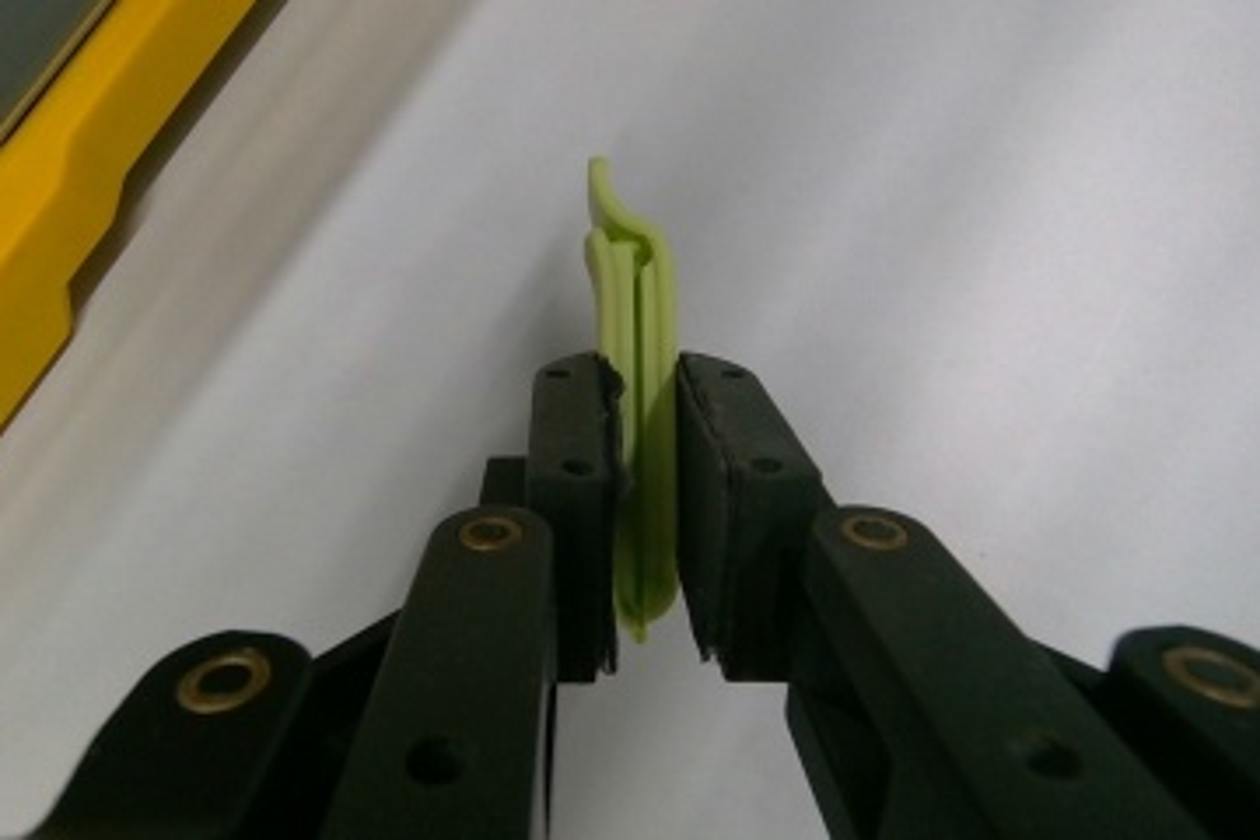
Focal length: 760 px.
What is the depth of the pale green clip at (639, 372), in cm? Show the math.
Actual size ~ 5.1 cm
Edges: (625, 212), (660, 613)
Size in the image = sqrt((660 - 625)**2 + (613 - 212)**2) = 403 px
Depth = focal length * actual size / size in the image = 760 * 5.1 / 403 = 9.6 cm
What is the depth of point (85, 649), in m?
0.146
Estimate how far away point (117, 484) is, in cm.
15.1
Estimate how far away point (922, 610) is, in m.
0.061
